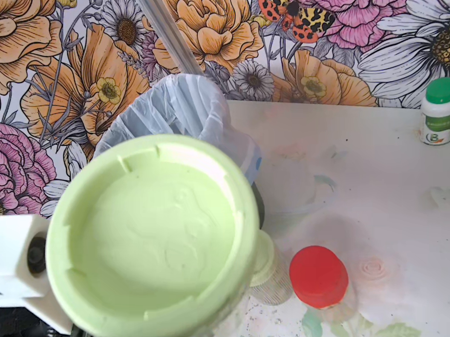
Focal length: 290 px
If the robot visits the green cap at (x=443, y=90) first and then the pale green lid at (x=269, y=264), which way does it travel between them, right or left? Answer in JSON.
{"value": "left"}
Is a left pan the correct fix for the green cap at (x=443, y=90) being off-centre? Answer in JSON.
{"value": "no"}
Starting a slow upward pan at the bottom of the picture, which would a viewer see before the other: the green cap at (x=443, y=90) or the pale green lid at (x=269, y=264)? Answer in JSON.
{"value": "the pale green lid"}
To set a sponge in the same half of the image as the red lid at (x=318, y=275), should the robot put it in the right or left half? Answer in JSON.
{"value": "right"}
